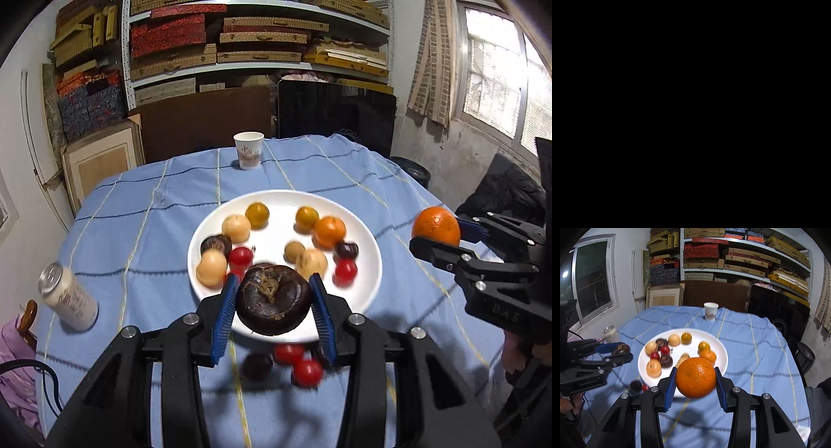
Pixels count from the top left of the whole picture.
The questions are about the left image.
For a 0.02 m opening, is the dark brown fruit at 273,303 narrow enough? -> Nope.
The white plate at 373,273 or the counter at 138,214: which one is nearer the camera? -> white plate
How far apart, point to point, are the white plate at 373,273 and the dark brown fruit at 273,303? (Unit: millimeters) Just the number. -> 196
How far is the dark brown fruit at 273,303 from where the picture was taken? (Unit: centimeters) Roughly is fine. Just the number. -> 10
